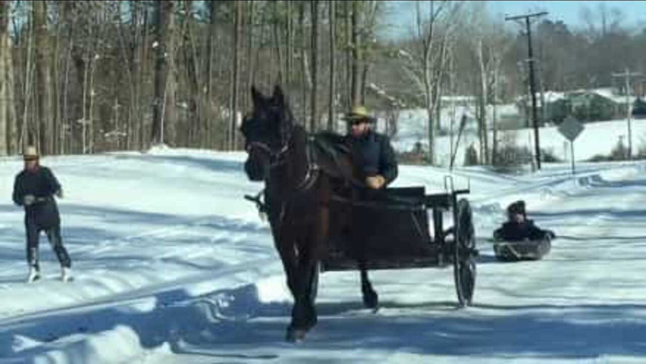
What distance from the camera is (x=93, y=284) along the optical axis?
1677cm

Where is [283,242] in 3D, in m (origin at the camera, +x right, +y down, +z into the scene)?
(-0.33, 0.51, 10.43)

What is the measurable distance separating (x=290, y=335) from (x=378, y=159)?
7.49 feet

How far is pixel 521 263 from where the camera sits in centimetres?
1794

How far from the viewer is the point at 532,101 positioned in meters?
77.8

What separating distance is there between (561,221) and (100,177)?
13442 mm

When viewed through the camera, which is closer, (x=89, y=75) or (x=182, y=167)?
(x=182, y=167)

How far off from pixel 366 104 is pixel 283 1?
19.4 metres

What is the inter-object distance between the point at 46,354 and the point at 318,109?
5285cm

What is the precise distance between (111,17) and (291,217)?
48057mm

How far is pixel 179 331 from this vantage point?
11.4 meters

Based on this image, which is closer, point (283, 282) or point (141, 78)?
point (283, 282)

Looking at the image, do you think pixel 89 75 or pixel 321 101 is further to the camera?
pixel 321 101

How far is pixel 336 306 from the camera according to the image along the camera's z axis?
43.2 ft

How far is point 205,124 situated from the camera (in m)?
61.1

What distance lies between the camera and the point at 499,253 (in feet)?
60.8

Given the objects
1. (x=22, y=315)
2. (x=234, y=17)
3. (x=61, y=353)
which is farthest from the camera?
(x=234, y=17)

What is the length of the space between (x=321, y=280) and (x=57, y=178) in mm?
17904

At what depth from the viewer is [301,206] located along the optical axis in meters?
10.5

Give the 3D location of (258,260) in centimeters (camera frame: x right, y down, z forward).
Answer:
(-102, 123, 1923)

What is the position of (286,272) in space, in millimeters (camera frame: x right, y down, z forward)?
(-309, 771, 10508)

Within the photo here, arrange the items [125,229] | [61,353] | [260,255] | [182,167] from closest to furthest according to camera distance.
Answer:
[61,353] < [260,255] < [125,229] < [182,167]

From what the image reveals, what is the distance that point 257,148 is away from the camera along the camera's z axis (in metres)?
9.91
